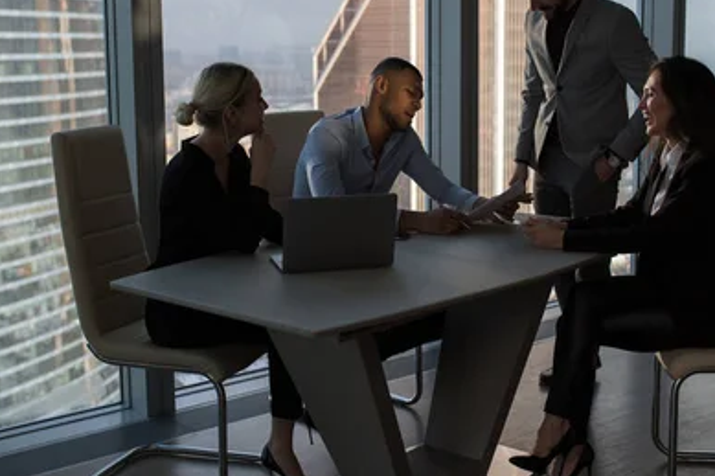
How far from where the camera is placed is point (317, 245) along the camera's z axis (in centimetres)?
288

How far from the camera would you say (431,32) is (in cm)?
491

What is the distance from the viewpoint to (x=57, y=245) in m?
3.91

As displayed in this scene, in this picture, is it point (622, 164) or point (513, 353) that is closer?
point (513, 353)

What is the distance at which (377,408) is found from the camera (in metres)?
2.93

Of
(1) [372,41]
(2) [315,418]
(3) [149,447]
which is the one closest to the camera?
(2) [315,418]

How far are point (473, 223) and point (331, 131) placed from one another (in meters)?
0.54

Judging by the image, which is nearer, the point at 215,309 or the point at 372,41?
the point at 215,309

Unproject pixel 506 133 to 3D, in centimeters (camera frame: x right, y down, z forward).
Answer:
(72, -50, 528)

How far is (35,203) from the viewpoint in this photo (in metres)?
3.83

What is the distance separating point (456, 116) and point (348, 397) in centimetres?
215

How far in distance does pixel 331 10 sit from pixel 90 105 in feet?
3.69

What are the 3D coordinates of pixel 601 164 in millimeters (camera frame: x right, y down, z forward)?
(913, -274, 4074)

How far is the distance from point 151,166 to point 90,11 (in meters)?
0.57

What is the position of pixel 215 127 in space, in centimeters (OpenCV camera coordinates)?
(-41, -32, 320)

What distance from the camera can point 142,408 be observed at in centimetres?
408

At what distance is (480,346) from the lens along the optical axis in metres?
3.29

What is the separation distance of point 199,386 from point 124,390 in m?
0.32

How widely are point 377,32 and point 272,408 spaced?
1.99 metres

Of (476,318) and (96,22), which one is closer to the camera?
(476,318)

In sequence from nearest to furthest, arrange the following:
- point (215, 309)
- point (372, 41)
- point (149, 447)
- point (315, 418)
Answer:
1. point (215, 309)
2. point (315, 418)
3. point (149, 447)
4. point (372, 41)

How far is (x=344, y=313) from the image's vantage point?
8.18ft

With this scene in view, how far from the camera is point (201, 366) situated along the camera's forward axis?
314 cm
